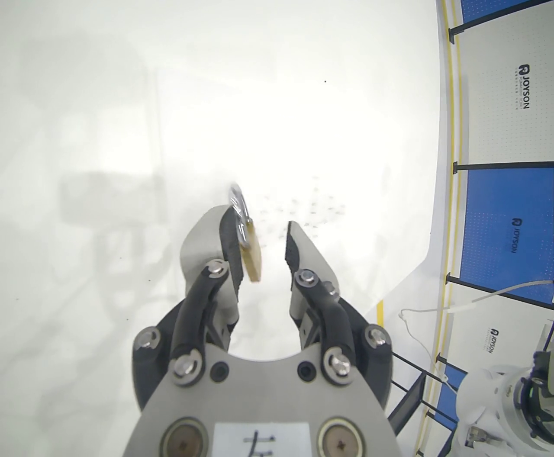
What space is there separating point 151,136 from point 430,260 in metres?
2.945

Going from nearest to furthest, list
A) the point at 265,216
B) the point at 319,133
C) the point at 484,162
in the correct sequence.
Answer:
the point at 265,216 < the point at 319,133 < the point at 484,162

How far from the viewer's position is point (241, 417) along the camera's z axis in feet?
0.162

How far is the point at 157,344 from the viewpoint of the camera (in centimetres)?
6.8

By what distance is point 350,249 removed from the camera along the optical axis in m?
0.302

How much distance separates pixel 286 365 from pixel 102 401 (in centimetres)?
19.7

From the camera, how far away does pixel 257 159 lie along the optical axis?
19.1 cm

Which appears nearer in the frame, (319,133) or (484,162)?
(319,133)

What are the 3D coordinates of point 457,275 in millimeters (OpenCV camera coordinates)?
(2472, 625, 2595)

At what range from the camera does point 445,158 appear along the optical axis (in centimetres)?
211.4

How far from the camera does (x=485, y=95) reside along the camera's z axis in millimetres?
1785

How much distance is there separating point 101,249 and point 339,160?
0.828ft

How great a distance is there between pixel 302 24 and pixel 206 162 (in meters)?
0.171

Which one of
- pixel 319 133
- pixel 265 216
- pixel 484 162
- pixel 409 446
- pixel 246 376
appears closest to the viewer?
pixel 246 376

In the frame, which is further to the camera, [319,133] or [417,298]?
[417,298]

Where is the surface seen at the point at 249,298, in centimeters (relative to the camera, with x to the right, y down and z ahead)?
(-2.1, 7.4, 21.6)

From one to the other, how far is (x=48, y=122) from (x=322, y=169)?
23.2 cm

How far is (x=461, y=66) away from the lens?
187.5 cm

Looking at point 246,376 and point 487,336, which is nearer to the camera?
point 246,376

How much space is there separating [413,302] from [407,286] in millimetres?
371

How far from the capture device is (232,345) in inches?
8.55

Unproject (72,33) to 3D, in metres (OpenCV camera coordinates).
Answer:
(-0.119, -0.117, 0.107)

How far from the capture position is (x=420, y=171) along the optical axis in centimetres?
39.3
